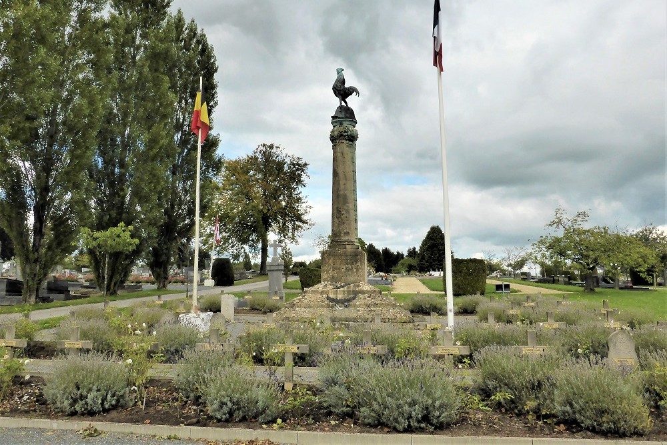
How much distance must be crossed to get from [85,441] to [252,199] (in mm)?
38492

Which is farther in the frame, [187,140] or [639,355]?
[187,140]

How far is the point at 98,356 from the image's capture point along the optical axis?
18.9ft

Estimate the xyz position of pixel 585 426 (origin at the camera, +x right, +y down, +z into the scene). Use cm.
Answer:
(256, 207, 432)

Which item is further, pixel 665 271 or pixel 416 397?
pixel 665 271

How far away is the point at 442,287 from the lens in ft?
97.5

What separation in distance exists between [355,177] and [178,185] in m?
17.3

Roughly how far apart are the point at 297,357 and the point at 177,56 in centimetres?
2813

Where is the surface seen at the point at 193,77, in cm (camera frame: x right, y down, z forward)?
(-1016, -1052, 3081)

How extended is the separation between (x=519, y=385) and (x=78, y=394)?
511cm

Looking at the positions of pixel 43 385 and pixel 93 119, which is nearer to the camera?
pixel 43 385

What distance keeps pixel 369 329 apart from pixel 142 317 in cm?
635

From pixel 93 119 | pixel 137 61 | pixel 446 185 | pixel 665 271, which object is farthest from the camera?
pixel 665 271

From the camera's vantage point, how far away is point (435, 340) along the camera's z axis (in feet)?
22.9

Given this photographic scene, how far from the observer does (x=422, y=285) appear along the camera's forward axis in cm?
3603

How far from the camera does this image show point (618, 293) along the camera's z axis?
85.7ft

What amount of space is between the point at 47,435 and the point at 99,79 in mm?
21597

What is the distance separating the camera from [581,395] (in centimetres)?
434

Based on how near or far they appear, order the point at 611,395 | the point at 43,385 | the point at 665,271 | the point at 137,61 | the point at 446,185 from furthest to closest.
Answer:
the point at 665,271 > the point at 137,61 > the point at 446,185 > the point at 43,385 > the point at 611,395

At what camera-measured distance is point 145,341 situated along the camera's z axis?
19.7 feet

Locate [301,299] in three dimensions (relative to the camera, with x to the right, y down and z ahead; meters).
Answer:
(-1.11, 2.63, 14.59)

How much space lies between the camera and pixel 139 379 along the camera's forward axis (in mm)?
5207

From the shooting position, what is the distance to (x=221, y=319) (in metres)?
7.39
